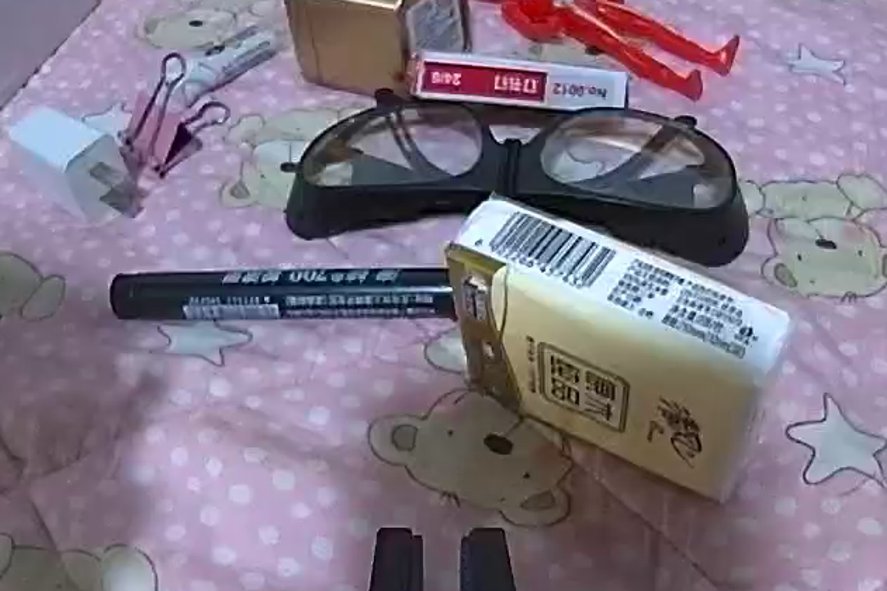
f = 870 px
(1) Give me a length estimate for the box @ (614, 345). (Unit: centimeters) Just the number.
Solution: 7.5
